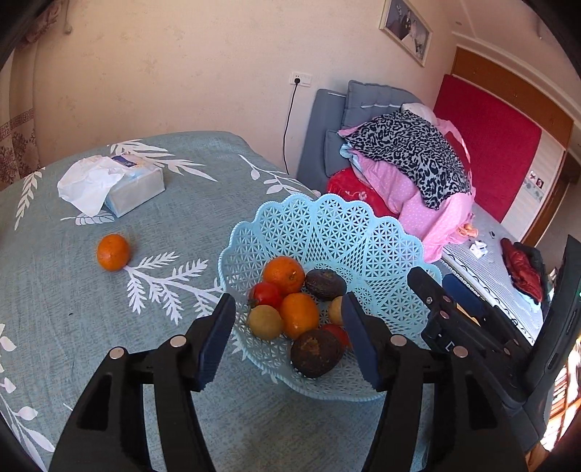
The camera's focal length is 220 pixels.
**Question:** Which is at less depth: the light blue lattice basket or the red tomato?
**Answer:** the red tomato

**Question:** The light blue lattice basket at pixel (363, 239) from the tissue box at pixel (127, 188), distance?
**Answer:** 12.3 in

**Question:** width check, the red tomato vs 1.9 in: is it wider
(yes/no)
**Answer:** no

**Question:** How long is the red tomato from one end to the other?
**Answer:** 1.1 in

